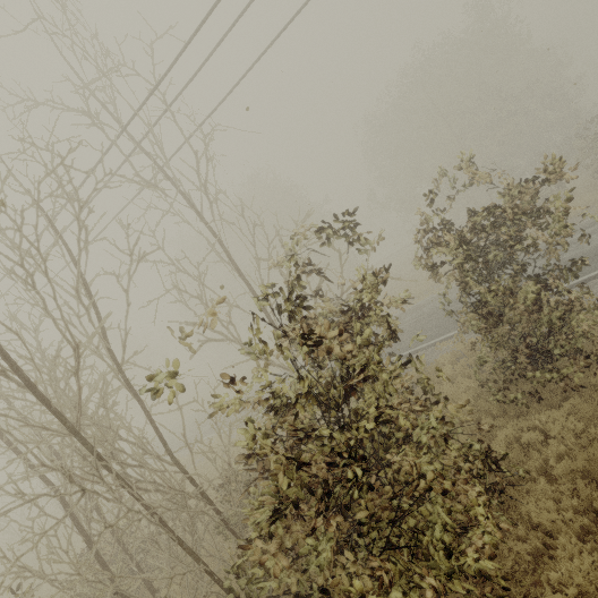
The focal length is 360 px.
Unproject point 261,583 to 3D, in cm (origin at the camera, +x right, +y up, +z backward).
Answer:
(-45, -334, -405)

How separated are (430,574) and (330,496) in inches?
50.8

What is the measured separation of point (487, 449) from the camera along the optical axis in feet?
17.9

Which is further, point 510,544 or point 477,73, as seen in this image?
point 477,73

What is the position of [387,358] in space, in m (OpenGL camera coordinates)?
(0.98, -0.68, -4.05)

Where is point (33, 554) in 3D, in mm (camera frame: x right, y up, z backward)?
(-14206, -13658, -18099)

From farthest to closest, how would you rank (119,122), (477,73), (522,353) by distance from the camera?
1. (477,73)
2. (119,122)
3. (522,353)

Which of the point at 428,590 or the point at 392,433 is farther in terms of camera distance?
the point at 392,433

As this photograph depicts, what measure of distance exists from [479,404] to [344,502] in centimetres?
634

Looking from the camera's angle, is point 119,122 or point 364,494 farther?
point 119,122

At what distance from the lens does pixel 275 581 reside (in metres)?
4.21

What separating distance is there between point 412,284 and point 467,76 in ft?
58.9

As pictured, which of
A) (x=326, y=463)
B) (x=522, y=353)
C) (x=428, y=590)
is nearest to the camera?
(x=326, y=463)

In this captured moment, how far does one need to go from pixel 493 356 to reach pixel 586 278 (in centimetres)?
695

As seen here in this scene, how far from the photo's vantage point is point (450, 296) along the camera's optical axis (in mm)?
19024

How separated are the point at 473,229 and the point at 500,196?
0.96 m

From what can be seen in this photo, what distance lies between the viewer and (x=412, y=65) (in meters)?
31.7

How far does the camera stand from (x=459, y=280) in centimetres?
729

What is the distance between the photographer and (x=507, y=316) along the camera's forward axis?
22.9 feet

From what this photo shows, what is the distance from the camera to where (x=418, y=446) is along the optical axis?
544cm
